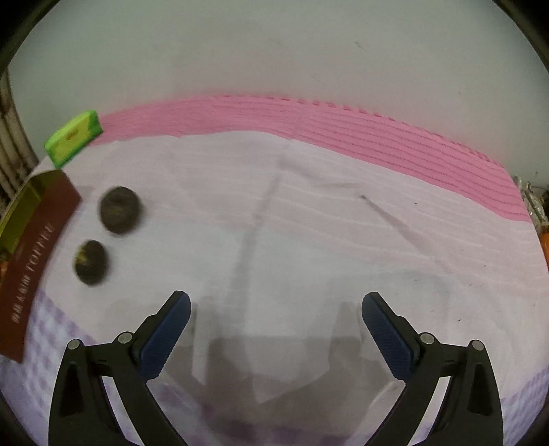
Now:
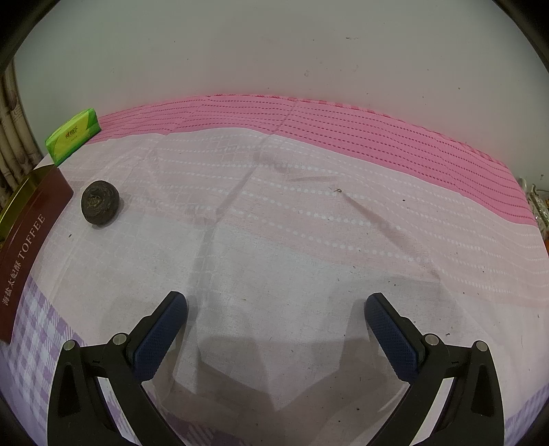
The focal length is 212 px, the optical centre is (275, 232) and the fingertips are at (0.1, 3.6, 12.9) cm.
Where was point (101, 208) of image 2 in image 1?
[125, 216]
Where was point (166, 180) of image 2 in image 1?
[190, 185]
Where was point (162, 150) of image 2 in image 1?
[179, 153]
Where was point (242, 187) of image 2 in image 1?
[273, 192]
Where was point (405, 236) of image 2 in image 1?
[419, 237]
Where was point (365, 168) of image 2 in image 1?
[380, 173]
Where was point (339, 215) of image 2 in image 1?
[364, 219]
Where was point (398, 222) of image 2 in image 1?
[414, 224]
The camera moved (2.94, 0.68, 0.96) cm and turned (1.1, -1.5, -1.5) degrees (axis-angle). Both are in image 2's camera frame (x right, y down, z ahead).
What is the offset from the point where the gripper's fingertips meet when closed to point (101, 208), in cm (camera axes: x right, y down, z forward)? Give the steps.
Same point in image 1: (125, 216)
Lens distortion: too large to triangulate
Estimated depth ≈ 14.1 cm
Right of the camera ≈ -15.5 cm
Down from the camera ≈ -2.2 cm
From the fingertips = (right, down, depth) - fingertips = (-15.5, -2.2, 14.1) - (0.1, 3.6, 12.9) = (-15.6, -5.8, 1.2) cm
Between the fingers? no
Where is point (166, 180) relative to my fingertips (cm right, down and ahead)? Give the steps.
Same point in image 1: (190, 185)
Lens distortion: too large to triangulate
Estimated depth ≈ 17.7 cm
Right of the camera ≈ -10.3 cm
Down from the camera ≈ -4.9 cm
From the fingertips = (right, down, depth) - fingertips = (-10.3, -4.9, 17.7) - (0.1, 3.6, 12.9) = (-10.4, -8.5, 4.8) cm
Between the fingers? no
